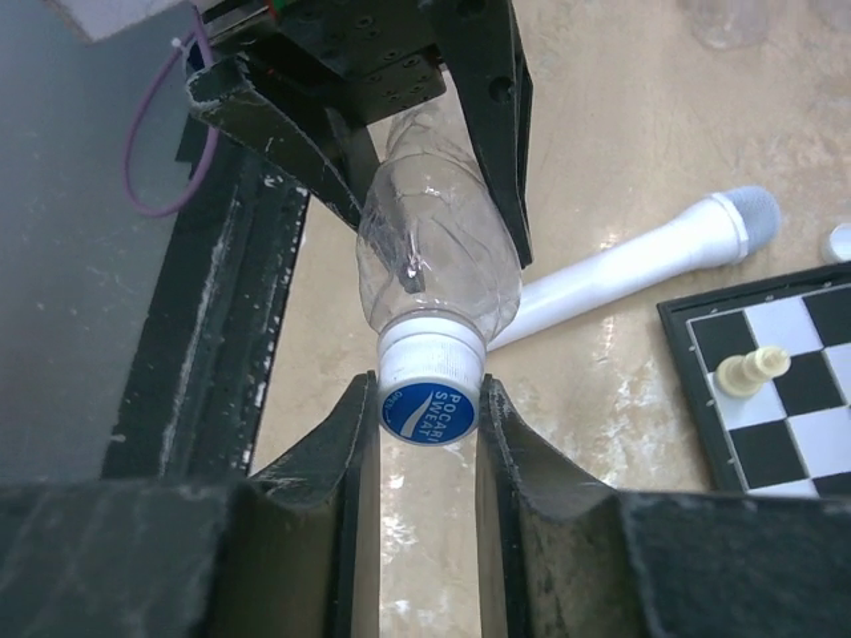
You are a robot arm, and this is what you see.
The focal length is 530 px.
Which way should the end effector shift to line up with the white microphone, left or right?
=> Right
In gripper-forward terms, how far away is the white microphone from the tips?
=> Roughly 0.172 metres
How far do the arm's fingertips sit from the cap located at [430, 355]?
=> Roughly 0.018 metres
